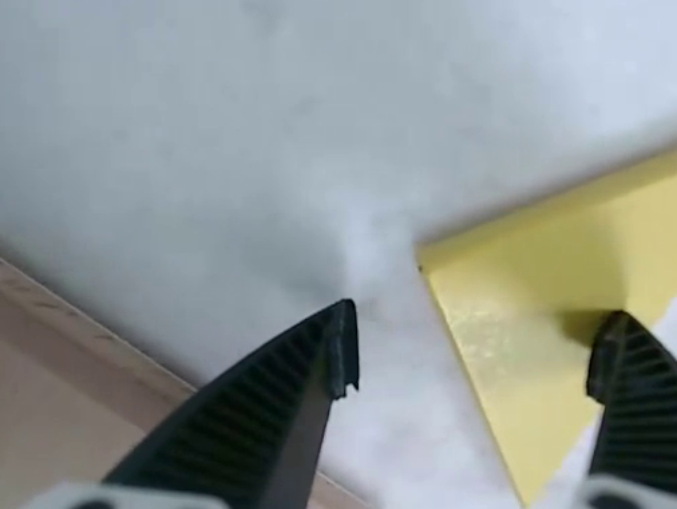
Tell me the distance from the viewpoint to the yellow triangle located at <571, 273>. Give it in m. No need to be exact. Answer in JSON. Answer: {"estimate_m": 0.13}
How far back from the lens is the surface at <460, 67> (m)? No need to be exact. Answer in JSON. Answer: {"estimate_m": 0.12}
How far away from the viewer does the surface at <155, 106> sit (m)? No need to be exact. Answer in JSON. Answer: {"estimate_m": 0.13}
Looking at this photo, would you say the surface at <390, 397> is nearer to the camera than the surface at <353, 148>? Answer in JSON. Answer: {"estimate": false}
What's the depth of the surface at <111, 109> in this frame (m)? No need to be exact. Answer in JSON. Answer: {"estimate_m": 0.13}
